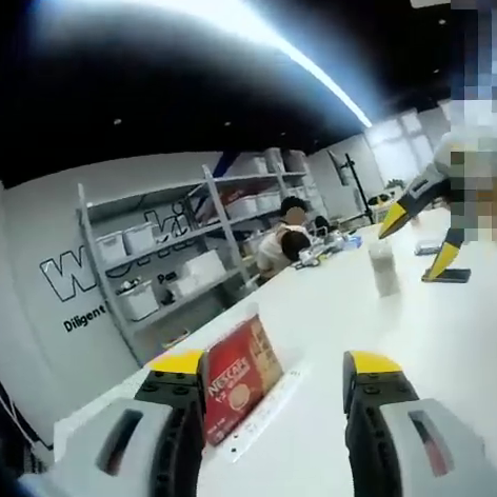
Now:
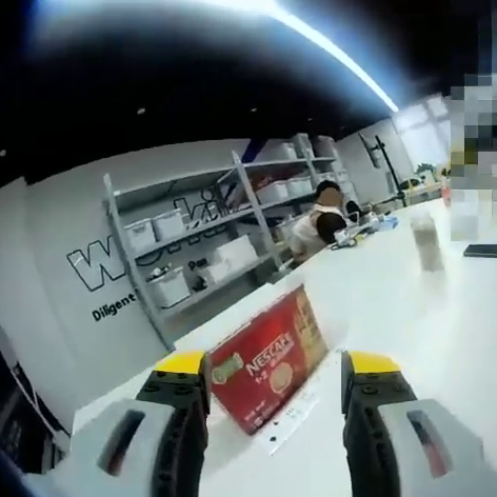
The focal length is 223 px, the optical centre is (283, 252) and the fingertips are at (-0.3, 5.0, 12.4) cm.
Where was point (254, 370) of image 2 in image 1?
[214, 391]
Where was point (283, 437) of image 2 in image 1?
[243, 449]
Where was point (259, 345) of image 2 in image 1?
[219, 368]
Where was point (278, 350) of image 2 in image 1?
[235, 373]
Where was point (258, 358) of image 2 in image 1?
[217, 380]
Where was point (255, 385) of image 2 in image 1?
[216, 403]
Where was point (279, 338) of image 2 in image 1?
[236, 362]
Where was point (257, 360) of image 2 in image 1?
[216, 382]
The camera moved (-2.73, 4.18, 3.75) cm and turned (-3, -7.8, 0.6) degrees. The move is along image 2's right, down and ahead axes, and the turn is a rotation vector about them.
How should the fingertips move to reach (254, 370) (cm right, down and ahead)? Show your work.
Match in image 1: (214, 391)
Lens distortion: too large to triangulate
Estimated depth ≈ 29.8 cm
Right of the camera ≈ -4.4 cm
Down from the camera ≈ 17.6 cm
Offset = (right, down, depth) - fingertips = (-4.4, 17.6, 29.8) - (-0.3, 5.0, 12.4) = (-4.1, 12.6, 17.4) cm
Between the fingers? no
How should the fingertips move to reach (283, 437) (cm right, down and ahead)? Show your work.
Match in image 1: (243, 449)
Lens distortion: too large to triangulate
Estimated depth ≈ 24.9 cm
Right of the camera ≈ 0.0 cm
Down from the camera ≈ 27.7 cm
Offset = (right, down, depth) - fingertips = (0.0, 27.7, 24.9) - (-0.3, 5.0, 12.4) = (0.3, 22.7, 12.5) cm
Between the fingers? no
